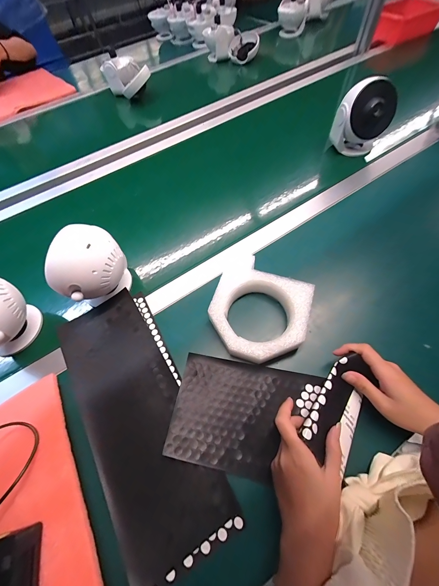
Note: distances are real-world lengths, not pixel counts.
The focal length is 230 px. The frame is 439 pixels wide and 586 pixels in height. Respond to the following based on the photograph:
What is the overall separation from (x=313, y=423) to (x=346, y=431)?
0.06 m

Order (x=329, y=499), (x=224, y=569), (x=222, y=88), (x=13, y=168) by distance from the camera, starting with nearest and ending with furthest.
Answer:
(x=329, y=499) → (x=224, y=569) → (x=222, y=88) → (x=13, y=168)

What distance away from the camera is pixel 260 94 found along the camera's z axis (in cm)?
75.6

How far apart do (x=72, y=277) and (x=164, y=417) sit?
23.2cm

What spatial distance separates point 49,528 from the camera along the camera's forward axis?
10.10 inches

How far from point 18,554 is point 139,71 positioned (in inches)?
45.66

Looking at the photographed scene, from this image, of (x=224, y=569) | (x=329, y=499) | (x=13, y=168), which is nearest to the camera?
(x=329, y=499)

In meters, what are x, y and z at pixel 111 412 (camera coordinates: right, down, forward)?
(-0.146, 0.160, 0.316)

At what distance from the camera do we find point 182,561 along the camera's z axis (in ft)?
0.84

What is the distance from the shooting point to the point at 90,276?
1.111 ft

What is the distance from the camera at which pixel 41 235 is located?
83.6 centimetres

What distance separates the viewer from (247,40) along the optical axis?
92.3 cm

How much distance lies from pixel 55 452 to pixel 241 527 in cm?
24.3

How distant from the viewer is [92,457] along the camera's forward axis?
0.30m

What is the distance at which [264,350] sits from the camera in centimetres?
32.5

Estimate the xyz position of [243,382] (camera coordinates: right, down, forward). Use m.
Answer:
(0.035, 0.128, 0.338)

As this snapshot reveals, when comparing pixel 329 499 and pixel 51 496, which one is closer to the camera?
pixel 329 499

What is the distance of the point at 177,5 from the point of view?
1.03 m

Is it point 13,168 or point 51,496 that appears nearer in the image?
point 51,496

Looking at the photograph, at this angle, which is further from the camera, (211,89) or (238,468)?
(211,89)

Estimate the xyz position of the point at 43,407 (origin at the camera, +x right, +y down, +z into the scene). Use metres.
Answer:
(-0.239, 0.156, 0.319)

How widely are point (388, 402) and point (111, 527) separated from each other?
35.0 cm

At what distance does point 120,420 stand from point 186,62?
140.2cm
